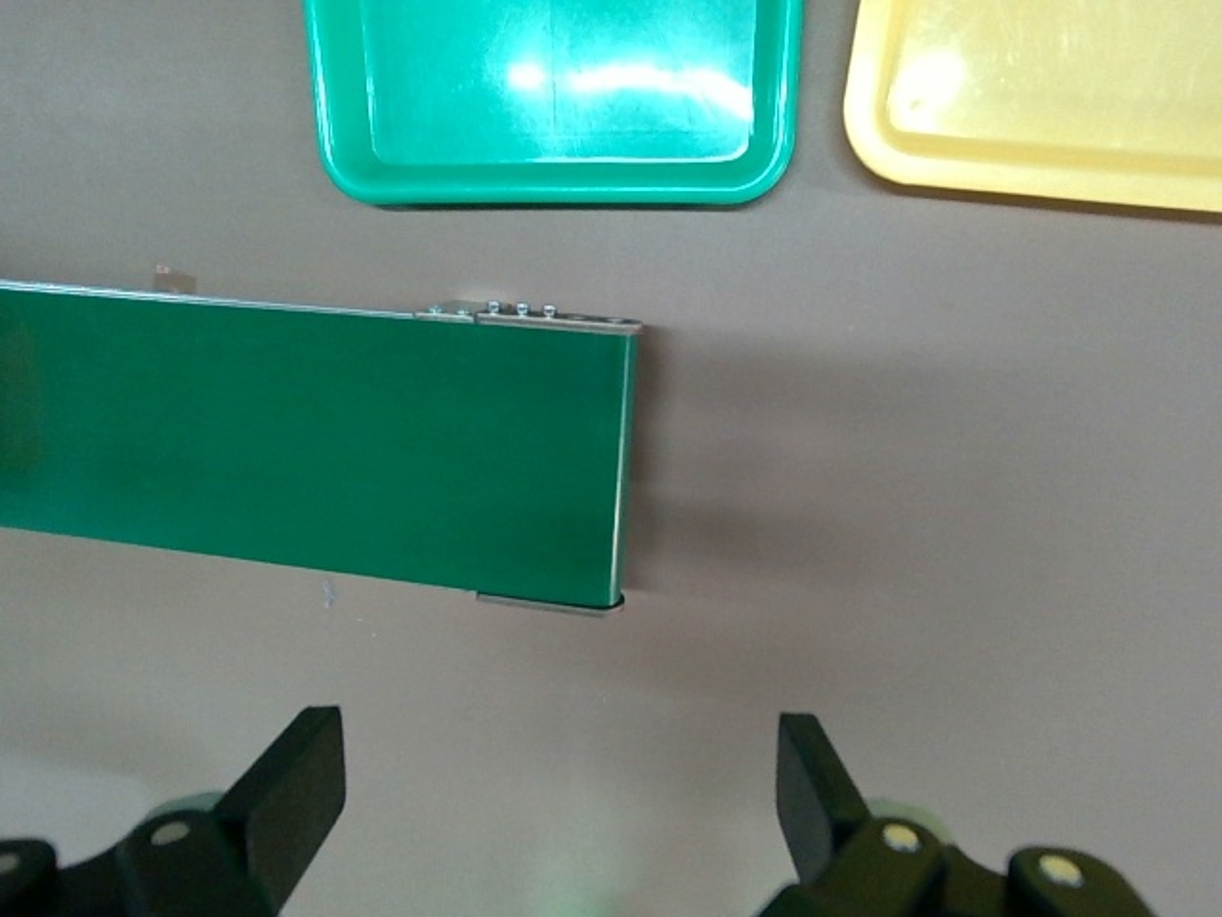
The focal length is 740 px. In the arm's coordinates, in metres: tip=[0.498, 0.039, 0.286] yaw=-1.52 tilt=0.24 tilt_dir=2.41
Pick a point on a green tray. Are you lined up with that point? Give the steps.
Green tray: at (447, 100)
Where the gripper would land: (675, 425)
Offset right in the image ≈ -0.127 m
Offset up in the image ≈ 0.182 m
Image right, in the arm's axes = (cos(yaw), sin(yaw)) = (cos(-1.52), sin(-1.52)) = (0.051, -0.999)
Image up, in the arm's axes = (-sin(yaw), cos(yaw)) = (0.999, 0.051)
Move = offset right × image right + offset up × image up = -0.127 × (0.051, -0.999) + 0.182 × (0.999, 0.051) = (0.175, 0.136) m
Target = tip + move = (0.498, 0.039) + (0.175, 0.136) = (0.673, 0.175) m
Length of the move = √(0.175² + 0.136²) = 0.222 m
Lined up (within 0.02 m)? 0.222 ≥ 0.02, so no
